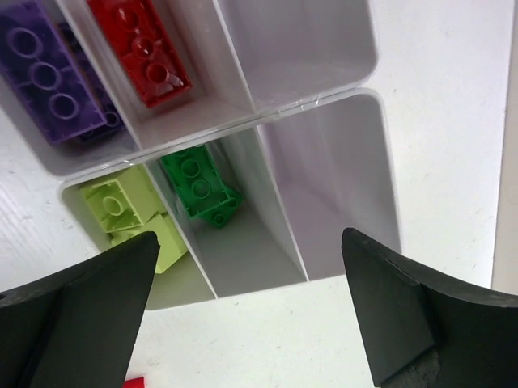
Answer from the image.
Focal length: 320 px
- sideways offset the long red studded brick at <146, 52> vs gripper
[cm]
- It's 6.2 cm left.
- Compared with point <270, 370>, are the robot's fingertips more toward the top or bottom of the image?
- The robot's fingertips are nearer the top of the image than point <270, 370>.
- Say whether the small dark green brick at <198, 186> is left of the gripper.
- yes
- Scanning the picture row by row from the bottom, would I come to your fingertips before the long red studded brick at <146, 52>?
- Yes.
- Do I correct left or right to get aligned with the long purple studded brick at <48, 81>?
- Left!
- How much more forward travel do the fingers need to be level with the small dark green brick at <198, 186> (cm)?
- About 6.6 cm, forward only.
